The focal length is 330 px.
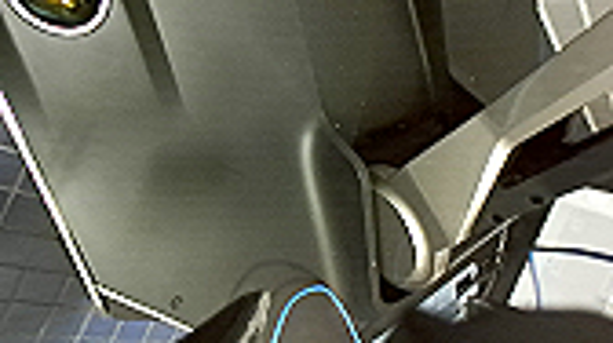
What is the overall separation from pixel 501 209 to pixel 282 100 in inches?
7.43

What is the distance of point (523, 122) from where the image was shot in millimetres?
203

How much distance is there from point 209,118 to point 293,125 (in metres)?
0.074

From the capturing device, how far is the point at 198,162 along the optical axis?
0.826 ft

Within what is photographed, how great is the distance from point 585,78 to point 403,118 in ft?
0.710

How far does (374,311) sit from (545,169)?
241mm

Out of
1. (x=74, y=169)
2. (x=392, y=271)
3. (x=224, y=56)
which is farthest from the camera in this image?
(x=392, y=271)

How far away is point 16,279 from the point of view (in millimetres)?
456

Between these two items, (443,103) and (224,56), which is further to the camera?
(443,103)

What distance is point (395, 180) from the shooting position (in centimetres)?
28.1

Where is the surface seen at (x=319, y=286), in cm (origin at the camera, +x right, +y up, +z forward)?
(1.6, -10.6, 32.4)

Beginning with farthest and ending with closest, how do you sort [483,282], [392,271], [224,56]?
[483,282], [392,271], [224,56]

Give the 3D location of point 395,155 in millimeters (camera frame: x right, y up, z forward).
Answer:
(99, 26, 346)

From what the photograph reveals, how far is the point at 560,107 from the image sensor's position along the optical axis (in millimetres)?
192

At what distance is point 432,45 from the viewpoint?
39.2 centimetres

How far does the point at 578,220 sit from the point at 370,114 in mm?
826

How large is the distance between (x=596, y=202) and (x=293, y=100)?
950mm

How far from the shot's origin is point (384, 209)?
0.293 meters

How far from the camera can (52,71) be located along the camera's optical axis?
7.78 inches

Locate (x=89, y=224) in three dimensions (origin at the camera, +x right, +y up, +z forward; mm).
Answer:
(-145, -30, 221)

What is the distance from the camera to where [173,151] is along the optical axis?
0.791 feet

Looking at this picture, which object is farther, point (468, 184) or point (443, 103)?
point (443, 103)

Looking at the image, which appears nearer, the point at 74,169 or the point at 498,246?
the point at 74,169
